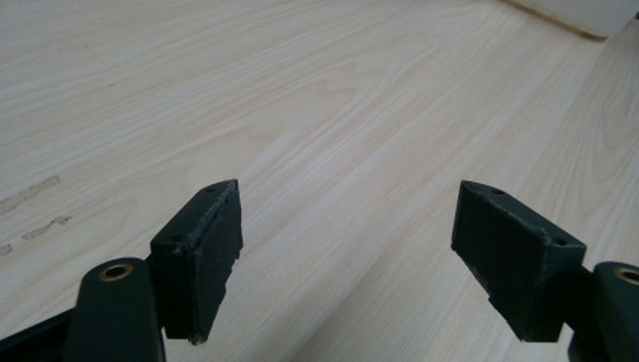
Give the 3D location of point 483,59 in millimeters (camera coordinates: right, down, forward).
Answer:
(149, -111, 297)

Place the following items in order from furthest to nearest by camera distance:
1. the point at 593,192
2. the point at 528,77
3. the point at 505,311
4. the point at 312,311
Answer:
the point at 528,77 > the point at 593,192 > the point at 312,311 > the point at 505,311

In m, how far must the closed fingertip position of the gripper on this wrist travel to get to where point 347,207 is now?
0.066

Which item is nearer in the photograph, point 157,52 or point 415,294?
point 415,294

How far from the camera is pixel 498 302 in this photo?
0.082 m

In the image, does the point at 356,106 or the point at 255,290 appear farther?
the point at 356,106

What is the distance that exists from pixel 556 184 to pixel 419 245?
0.112 metres

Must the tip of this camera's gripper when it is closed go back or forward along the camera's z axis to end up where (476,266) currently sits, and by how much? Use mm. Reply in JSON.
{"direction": "back", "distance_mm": 23}

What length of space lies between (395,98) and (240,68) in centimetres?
11.8

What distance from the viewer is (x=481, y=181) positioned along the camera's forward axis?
7.98 inches

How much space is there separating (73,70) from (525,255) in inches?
10.83

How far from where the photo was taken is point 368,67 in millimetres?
266

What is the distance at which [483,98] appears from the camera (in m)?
0.259

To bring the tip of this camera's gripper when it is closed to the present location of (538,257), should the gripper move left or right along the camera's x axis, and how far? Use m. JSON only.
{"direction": "right", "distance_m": 0.037}

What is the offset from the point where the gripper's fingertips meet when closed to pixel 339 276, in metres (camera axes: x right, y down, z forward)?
(0.000, 0.037, 0.040)

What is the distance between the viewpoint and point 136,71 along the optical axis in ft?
0.746

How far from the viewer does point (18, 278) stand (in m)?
0.136

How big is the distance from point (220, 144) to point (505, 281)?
16.3 centimetres

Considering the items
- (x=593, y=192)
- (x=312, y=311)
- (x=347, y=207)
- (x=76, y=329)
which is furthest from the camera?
(x=593, y=192)

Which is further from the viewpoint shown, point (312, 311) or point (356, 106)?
point (356, 106)

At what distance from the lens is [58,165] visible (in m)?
0.173

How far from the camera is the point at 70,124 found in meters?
0.191

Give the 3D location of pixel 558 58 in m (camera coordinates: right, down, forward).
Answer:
(0.234, -0.121, 0.318)

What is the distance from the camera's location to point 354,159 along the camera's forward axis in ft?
0.662

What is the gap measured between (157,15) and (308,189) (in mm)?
217

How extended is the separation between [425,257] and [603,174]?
0.156 m

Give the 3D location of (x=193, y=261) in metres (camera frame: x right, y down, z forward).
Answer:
(-0.025, 0.016, 0.066)
